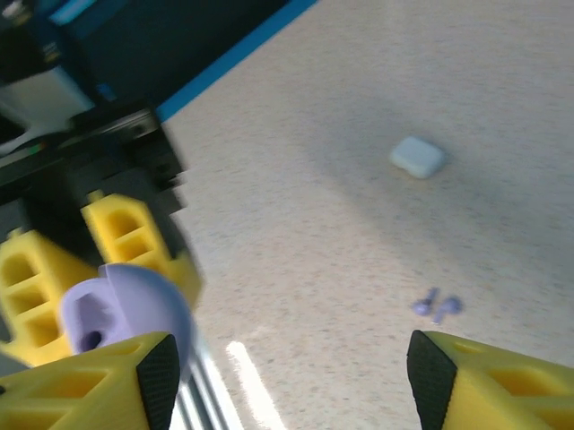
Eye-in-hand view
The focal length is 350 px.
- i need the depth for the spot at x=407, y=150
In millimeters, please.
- approximately 430 mm
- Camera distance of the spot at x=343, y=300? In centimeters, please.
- approximately 39.7 cm
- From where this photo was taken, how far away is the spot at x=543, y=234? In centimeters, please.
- approximately 35.1 cm
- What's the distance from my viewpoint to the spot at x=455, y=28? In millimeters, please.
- approximately 514 mm
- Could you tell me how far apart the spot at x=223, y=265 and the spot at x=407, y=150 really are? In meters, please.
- approximately 0.281 m
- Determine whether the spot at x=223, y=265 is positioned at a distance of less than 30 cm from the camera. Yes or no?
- no
